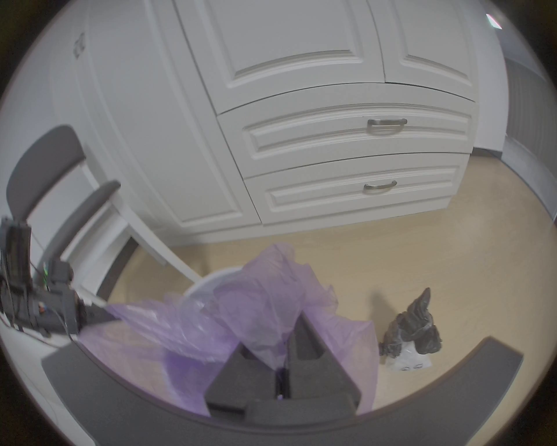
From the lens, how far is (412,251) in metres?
0.386

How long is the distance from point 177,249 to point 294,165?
701 mm

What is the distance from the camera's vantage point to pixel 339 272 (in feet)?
1.379

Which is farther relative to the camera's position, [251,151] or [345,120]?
[251,151]

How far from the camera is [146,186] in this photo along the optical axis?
1.412ft

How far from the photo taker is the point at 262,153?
1.185 feet

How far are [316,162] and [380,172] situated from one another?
194 mm

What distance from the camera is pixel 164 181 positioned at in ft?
1.373

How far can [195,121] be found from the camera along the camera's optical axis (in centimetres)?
29.8

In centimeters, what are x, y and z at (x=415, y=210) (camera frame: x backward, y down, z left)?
(-46.0, -5.1, -53.6)

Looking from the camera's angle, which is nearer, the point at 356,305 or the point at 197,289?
the point at 197,289

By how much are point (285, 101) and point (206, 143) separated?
220mm

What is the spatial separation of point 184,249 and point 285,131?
691mm

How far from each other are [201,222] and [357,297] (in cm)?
58.5

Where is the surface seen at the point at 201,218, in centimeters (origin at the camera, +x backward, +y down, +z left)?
(-53.5, -1.9, 29.3)

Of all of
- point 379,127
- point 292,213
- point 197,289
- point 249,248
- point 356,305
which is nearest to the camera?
point 197,289

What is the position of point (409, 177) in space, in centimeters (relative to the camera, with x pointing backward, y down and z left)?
(-36.5, -14.0, -40.5)

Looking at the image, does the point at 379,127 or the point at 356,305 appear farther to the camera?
the point at 356,305

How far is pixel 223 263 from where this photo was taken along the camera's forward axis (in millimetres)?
555

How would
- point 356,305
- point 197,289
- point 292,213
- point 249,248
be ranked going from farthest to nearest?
point 249,248, point 292,213, point 356,305, point 197,289

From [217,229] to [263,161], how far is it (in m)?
0.343

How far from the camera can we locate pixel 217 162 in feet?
1.242

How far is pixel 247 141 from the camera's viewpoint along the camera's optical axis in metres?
0.338
